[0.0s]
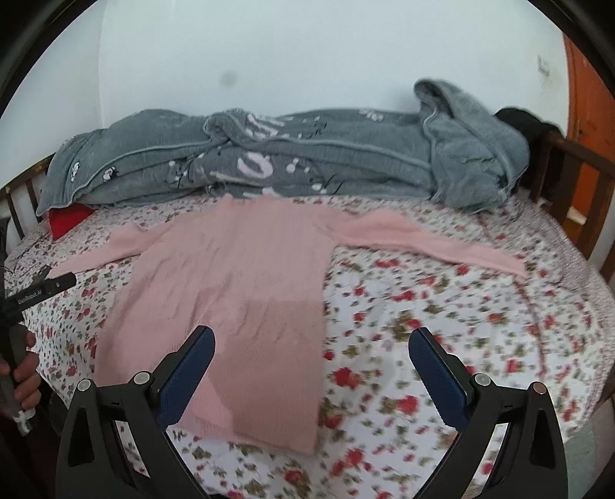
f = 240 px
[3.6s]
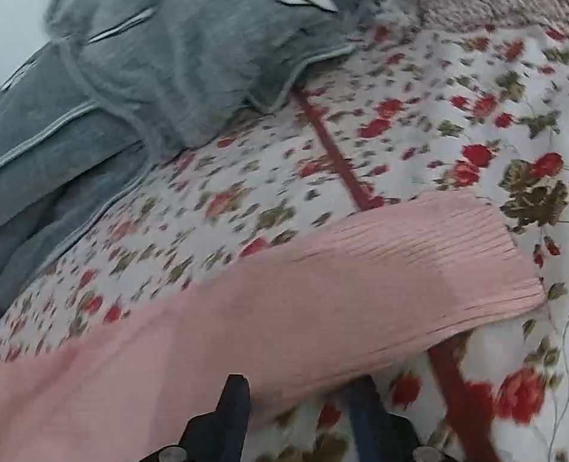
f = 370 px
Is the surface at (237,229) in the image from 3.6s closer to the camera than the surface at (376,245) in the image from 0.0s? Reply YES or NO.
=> YES
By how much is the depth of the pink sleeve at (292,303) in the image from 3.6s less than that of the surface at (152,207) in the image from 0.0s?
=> 45.5 centimetres
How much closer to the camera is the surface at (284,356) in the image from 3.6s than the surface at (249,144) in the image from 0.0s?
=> 42.9 centimetres
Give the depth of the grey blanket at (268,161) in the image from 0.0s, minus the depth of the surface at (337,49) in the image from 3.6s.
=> 23.9 centimetres
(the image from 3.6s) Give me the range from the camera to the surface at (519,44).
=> 21.0 centimetres
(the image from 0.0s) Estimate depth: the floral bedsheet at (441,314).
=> 24.9 centimetres
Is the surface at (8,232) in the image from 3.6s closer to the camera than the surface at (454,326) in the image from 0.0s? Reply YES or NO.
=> NO
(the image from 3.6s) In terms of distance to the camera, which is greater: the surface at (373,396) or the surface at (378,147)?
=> the surface at (378,147)
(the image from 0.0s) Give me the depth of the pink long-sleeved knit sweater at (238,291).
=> 29.7 centimetres
